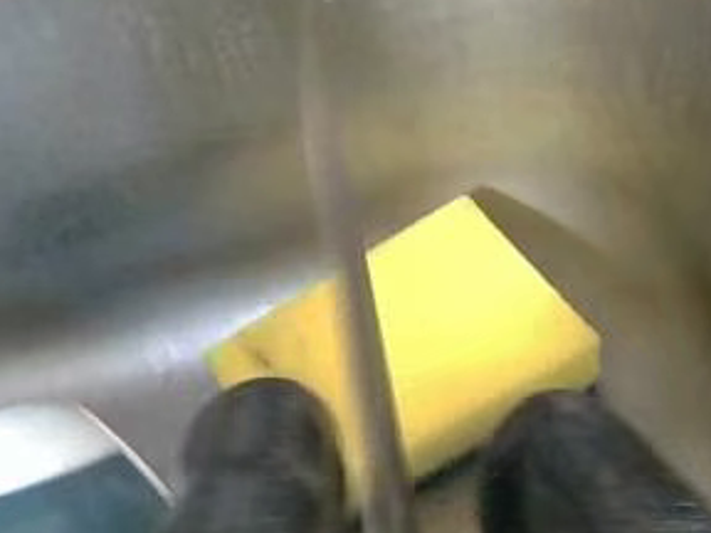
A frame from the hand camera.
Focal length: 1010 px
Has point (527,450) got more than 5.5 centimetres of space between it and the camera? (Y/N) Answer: Y
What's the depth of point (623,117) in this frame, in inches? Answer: Roughly 9.8 inches
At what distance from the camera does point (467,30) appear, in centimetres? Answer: Roughly 25.5 centimetres
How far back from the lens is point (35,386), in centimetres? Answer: Roughly 30.4 centimetres
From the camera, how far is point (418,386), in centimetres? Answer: Roughly 25.6 centimetres
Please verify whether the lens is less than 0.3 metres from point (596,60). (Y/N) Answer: Y
